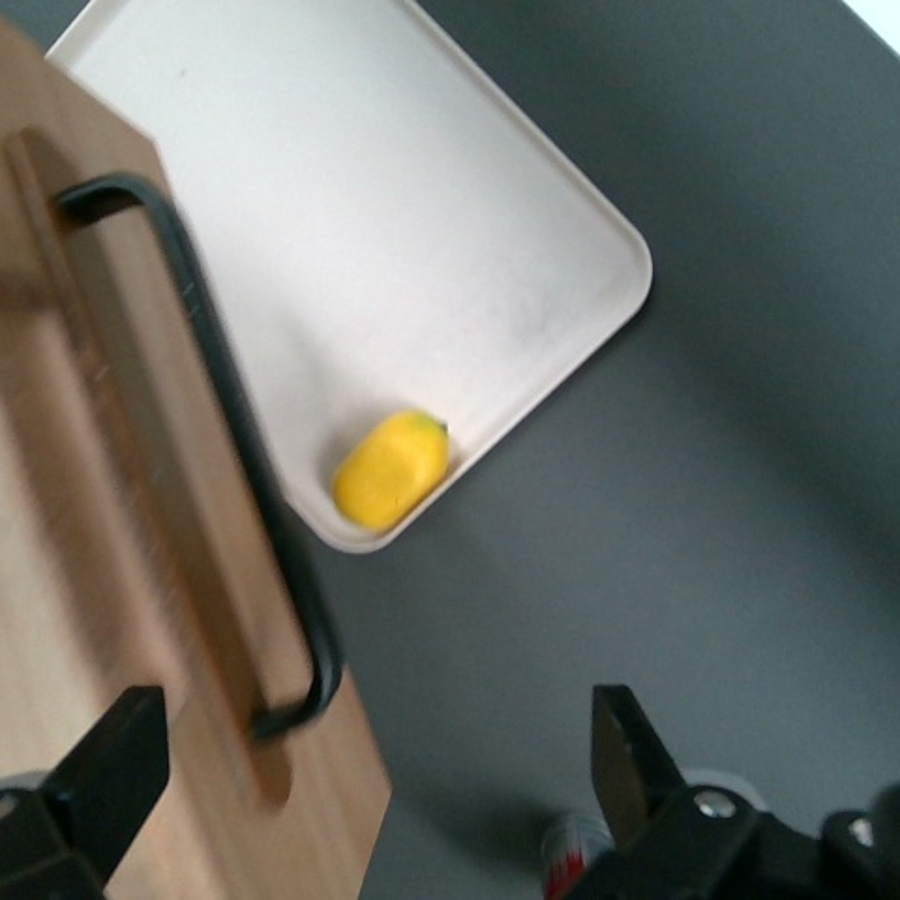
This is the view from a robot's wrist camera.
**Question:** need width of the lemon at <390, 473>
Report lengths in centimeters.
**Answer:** ~4.9 cm

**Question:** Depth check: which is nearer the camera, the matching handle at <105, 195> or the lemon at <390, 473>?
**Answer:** The matching handle

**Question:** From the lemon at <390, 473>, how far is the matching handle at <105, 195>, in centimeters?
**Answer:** ~25.1 cm

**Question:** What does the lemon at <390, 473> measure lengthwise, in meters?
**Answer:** ~0.080 m

